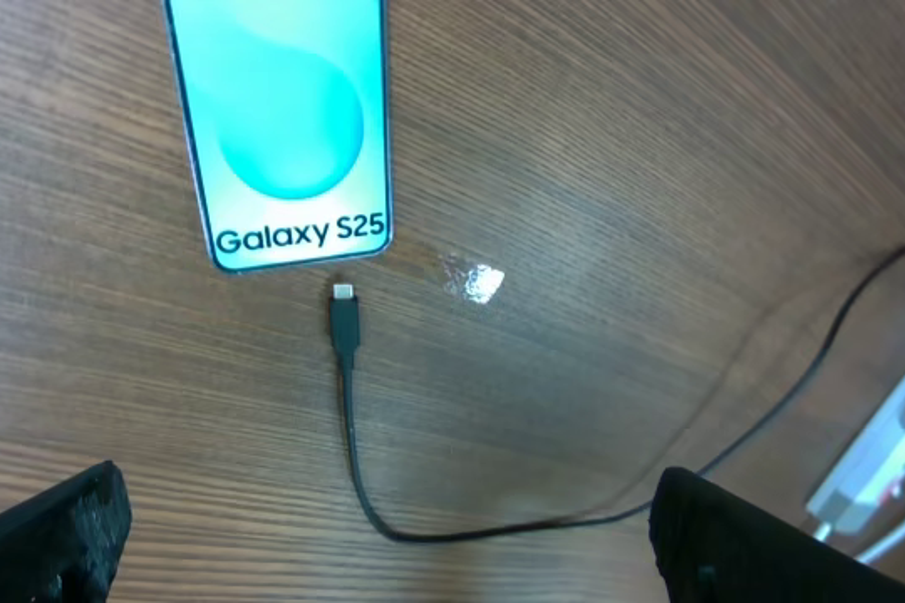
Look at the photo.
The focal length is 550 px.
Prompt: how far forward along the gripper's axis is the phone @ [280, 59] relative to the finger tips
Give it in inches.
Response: 4.9 in

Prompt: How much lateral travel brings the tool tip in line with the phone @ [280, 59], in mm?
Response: 38 mm to the left

